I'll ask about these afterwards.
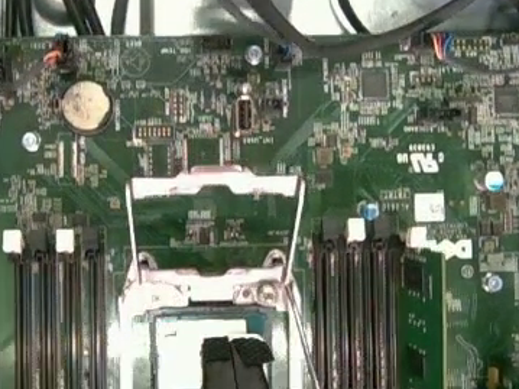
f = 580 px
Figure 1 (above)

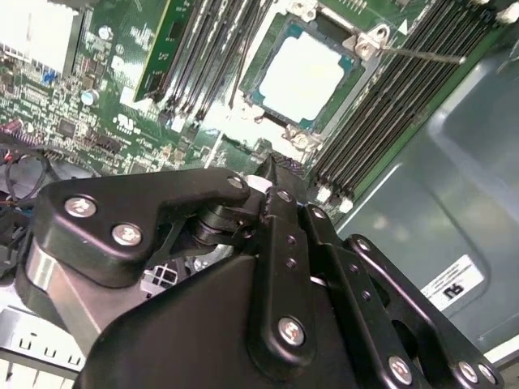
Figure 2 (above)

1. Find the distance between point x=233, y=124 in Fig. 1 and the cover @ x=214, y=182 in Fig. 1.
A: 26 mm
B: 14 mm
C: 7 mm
A: 26 mm
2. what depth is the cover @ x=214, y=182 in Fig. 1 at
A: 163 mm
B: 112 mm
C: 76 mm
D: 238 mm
D: 238 mm
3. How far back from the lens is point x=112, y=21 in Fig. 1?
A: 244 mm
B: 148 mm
A: 244 mm
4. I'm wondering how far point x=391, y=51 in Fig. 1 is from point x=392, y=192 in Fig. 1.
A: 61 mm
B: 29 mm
A: 61 mm
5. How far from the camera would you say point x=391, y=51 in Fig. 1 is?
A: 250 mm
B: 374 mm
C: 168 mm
A: 250 mm
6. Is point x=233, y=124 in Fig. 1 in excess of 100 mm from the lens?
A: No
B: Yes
B: Yes
